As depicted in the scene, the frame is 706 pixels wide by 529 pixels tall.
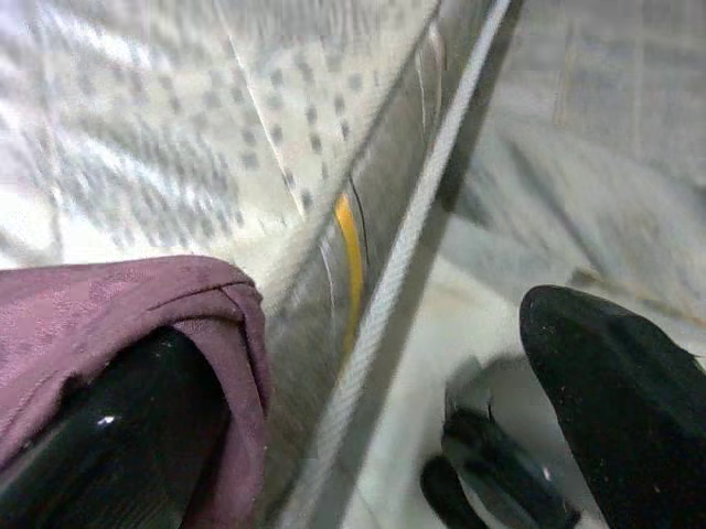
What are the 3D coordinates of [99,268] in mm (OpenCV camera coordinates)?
(-43, 1, 73)

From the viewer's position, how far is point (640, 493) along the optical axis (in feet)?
0.21

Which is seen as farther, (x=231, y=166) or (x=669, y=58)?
(x=669, y=58)

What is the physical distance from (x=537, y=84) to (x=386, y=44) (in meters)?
0.78

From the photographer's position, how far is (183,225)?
0.19 metres

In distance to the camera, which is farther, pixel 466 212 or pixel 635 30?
pixel 635 30

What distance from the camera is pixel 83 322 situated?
62 millimetres

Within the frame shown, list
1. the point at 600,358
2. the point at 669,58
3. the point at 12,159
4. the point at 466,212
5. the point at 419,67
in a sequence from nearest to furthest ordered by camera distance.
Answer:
1. the point at 600,358
2. the point at 12,159
3. the point at 419,67
4. the point at 466,212
5. the point at 669,58

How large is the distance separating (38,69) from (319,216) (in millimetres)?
163

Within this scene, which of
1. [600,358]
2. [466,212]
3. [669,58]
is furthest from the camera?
[669,58]

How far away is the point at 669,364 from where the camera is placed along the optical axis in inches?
2.50

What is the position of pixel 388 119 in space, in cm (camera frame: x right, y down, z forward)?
(1.6, -7.6, 23.5)

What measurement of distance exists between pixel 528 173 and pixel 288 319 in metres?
0.73

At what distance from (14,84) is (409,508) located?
1.842 ft

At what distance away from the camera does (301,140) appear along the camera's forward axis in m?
0.21

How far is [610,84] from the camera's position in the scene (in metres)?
0.91

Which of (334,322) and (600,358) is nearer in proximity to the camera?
(600,358)

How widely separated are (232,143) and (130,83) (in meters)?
0.07

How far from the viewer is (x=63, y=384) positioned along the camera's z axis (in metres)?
0.06

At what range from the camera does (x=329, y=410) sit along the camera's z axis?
0.21 metres

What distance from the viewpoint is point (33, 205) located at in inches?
7.23

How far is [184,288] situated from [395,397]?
566 mm

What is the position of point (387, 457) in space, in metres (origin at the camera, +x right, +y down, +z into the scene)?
(0.038, 0.250, 0.570)
